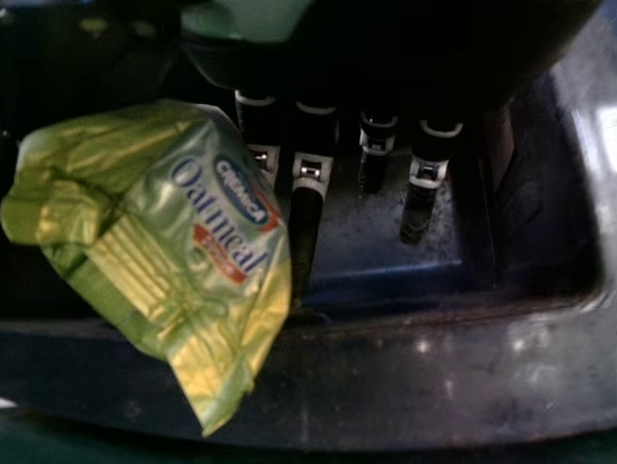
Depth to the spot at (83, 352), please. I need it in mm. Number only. 136
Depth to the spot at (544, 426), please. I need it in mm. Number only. 88
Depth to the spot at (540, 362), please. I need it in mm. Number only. 90
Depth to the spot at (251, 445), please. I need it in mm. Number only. 115
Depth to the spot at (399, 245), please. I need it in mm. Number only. 388
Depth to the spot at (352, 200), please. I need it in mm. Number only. 408
